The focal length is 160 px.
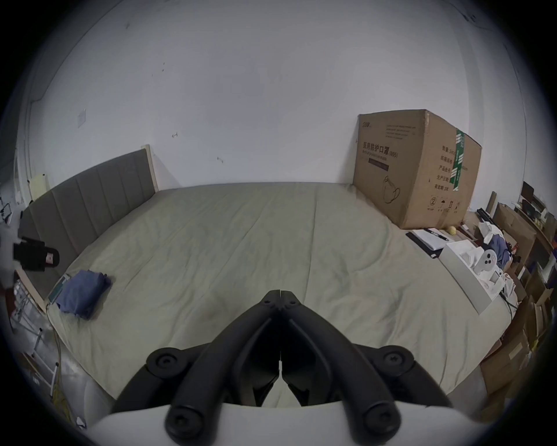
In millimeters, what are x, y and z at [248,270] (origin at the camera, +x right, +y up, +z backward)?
(-77, -118, -403)

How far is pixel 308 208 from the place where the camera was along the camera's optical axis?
71.0cm

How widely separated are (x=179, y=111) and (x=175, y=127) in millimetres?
116

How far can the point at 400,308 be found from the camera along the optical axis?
27.6cm

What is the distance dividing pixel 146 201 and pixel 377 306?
1.314m

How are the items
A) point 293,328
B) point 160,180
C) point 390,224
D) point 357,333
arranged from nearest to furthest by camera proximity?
point 293,328
point 357,333
point 390,224
point 160,180

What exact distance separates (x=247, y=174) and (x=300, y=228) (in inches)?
26.28

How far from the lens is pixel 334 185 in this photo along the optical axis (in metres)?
1.019

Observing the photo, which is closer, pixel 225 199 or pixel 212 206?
pixel 212 206

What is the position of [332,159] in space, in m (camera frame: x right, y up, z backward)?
(0.364, 0.424, -1.013)

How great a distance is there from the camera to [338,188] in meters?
0.983

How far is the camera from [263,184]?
101.6cm

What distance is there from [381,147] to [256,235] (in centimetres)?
74.6

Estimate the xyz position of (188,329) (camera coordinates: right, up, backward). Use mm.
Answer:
(-178, -210, -252)

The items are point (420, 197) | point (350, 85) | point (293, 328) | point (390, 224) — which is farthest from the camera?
point (350, 85)

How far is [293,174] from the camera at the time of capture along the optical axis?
1.066 meters

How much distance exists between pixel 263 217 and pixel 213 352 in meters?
0.602

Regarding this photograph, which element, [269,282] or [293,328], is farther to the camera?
[269,282]

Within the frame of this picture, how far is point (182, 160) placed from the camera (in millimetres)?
993

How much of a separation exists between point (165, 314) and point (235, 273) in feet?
0.662

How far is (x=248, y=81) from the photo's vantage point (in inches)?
29.60

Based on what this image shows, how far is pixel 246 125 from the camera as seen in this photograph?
900 mm

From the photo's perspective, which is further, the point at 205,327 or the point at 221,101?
the point at 221,101
